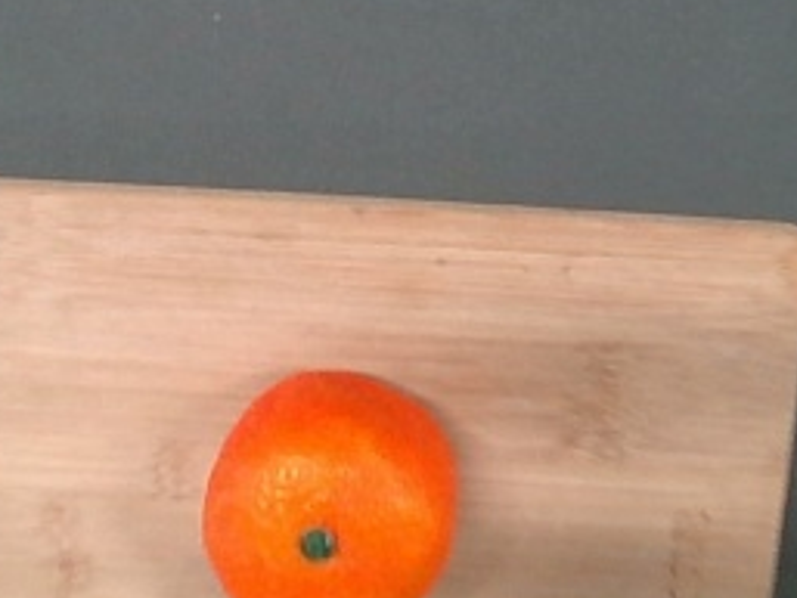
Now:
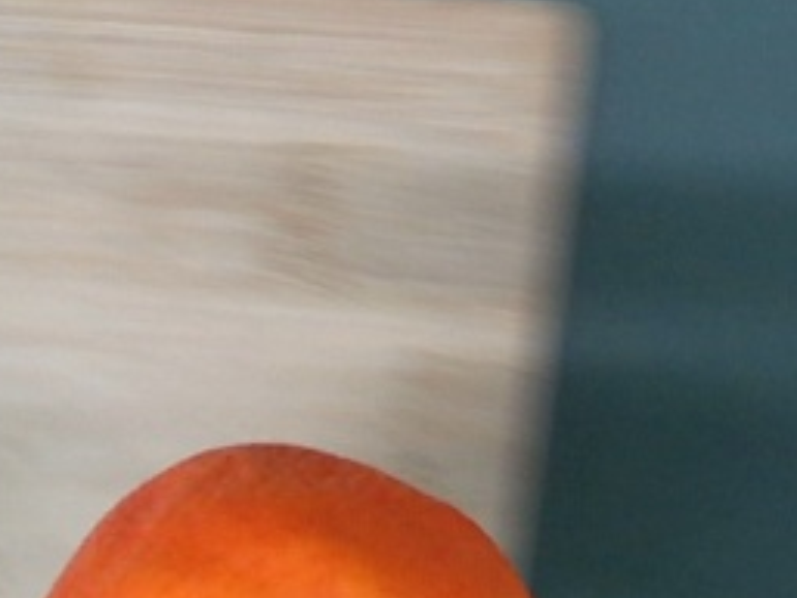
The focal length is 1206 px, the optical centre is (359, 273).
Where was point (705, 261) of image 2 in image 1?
out of view
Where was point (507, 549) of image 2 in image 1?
out of view
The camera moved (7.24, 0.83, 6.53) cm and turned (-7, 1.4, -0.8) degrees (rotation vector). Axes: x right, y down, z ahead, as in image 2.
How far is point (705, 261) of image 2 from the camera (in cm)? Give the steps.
Match in image 1: out of view, so can't triangulate
Estimated depth ≈ 30.0 cm
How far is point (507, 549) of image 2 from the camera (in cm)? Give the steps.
Match in image 1: out of view, so can't triangulate
Estimated depth ≈ 31.8 cm
